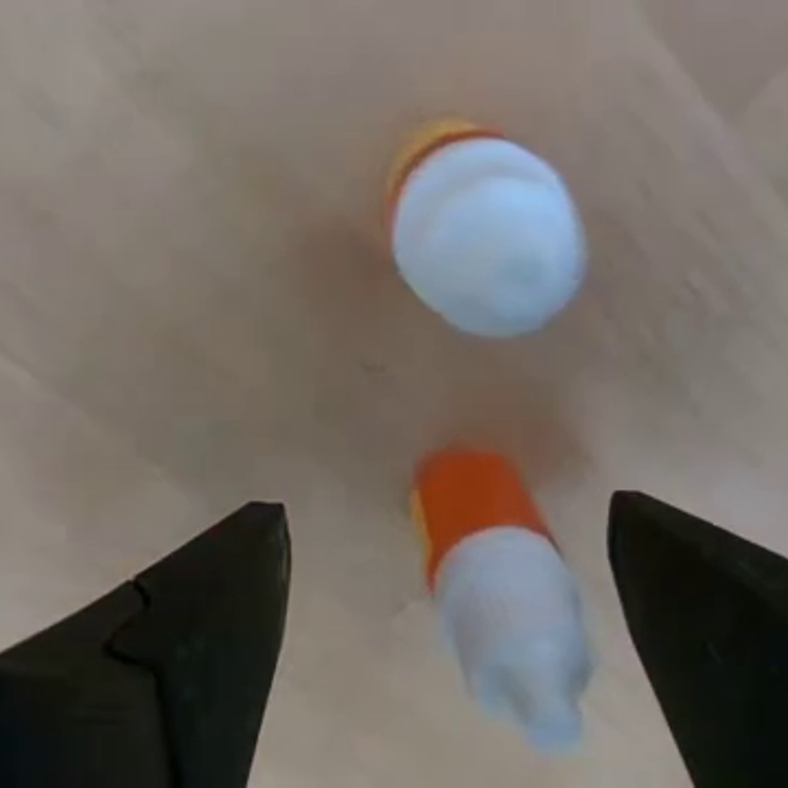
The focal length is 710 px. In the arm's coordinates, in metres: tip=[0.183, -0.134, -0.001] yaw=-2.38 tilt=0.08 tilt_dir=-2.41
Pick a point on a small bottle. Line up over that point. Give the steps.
Small bottle: pixel (504, 589)
Where the gripper would land: (453, 518)
Offset right in the picture ≈ 0.003 m
Offset up in the picture ≈ 0.001 m
Picture right, in the arm's axes = (cos(yaw), sin(yaw)) = (cos(-2.38), sin(-2.38)) = (-0.724, -0.690)
Picture up, in the arm's axes = (-sin(yaw), cos(yaw)) = (0.690, -0.724)
Move = offset right × picture right + offset up × picture up = 0.003 × (-0.724, -0.690) + 0.001 × (0.690, -0.724) = (-0.001, -0.003) m
New position = tip + move = (0.183, -0.134) + (-0.001, -0.003) = (0.182, -0.137) m
Length of the move = √((-0.001)² + (-0.003)²) = 0.003 m
Lined up already (within 0.02 m)? 0.003 < 0.02, so yes
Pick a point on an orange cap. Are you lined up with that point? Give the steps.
Orange cap: pixel (471, 495)
Where the gripper would land: (453, 518)
Offset right in the picture ≈ 0.003 m
Offset up in the picture ≈ 0.004 m
Picture right, in the arm's axes = (cos(yaw), sin(yaw)) = (cos(-2.38), sin(-2.38)) = (-0.724, -0.690)
Picture up, in the arm's axes = (-sin(yaw), cos(yaw)) = (0.690, -0.724)
Move = offset right × picture right + offset up × picture up = 0.003 × (-0.724, -0.690) + 0.004 × (0.690, -0.724) = (0.001, -0.005) m
New position = tip + move = (0.183, -0.134) + (0.001, -0.005) = (0.184, -0.139) m
Length of the move = √(0.001² + (-0.005)²) = 0.005 m
Lined up (within 0.02 m)? 0.005 < 0.02, so yes
